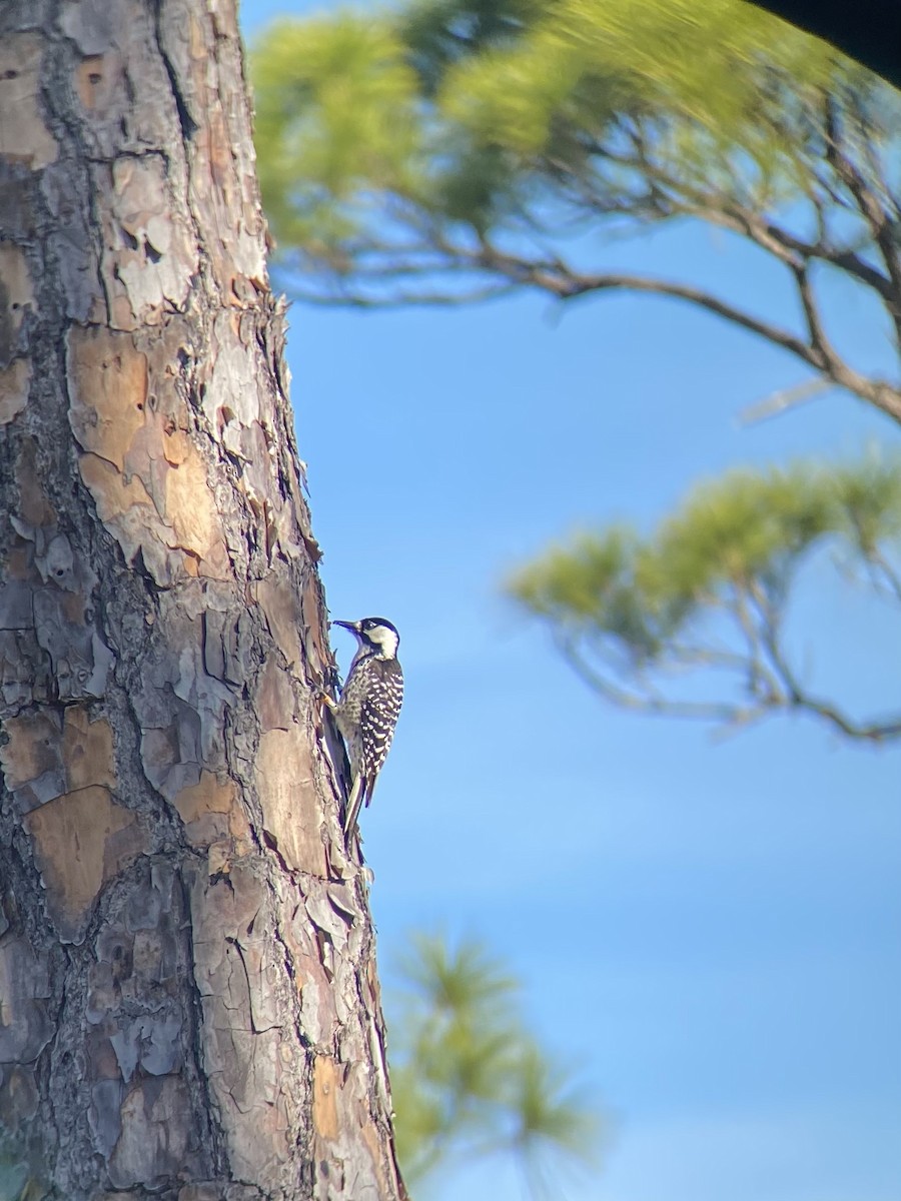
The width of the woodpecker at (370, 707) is 0.05 meters.
